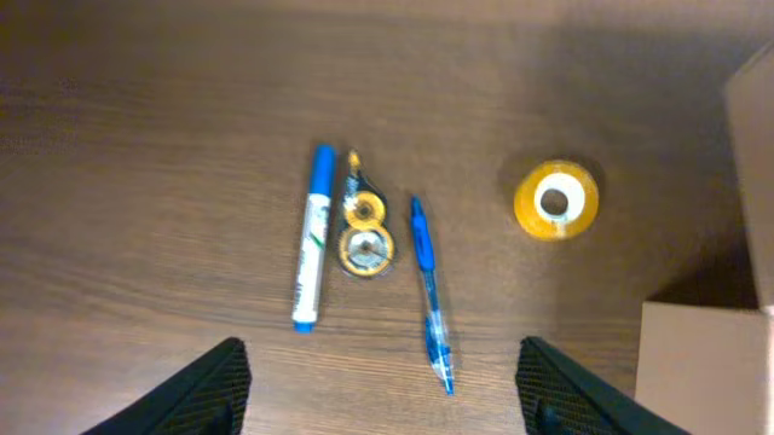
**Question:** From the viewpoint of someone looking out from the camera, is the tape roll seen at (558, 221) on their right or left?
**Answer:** right

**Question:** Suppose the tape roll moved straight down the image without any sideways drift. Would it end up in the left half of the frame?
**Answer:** no

